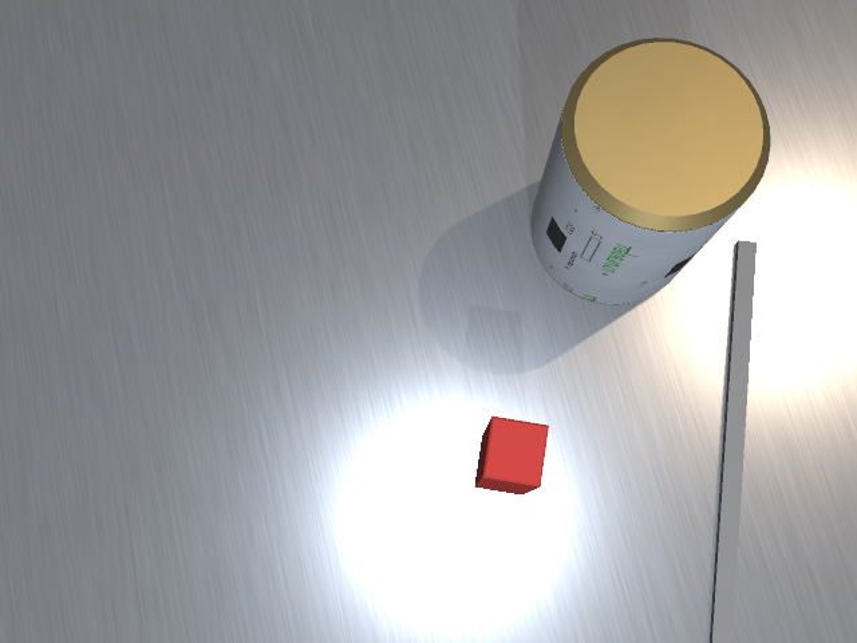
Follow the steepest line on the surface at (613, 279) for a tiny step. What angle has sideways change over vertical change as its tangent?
0°
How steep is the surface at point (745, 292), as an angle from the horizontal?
0°
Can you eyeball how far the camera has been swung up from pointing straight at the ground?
13°
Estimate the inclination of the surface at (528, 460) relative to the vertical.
90°
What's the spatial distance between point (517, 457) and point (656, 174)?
112 millimetres
